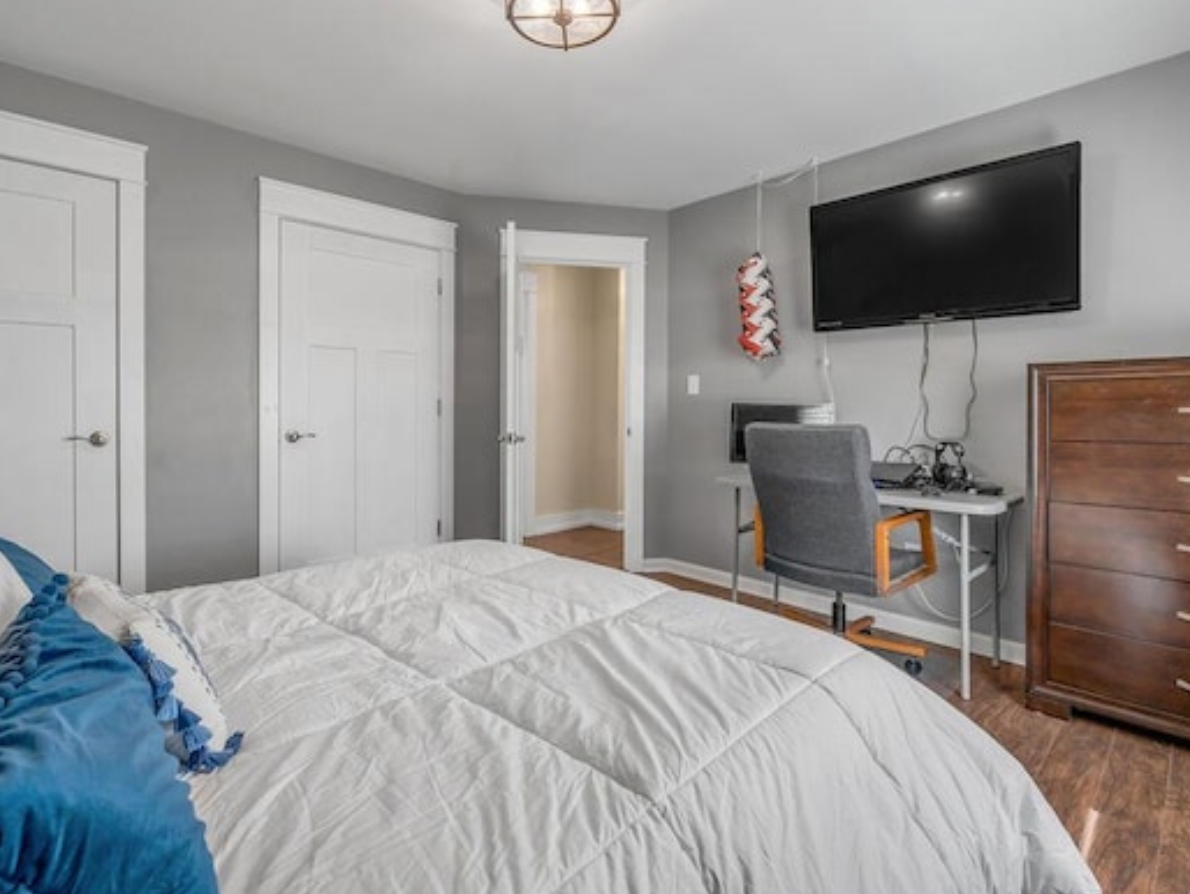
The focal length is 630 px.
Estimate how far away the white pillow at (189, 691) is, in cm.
92.0
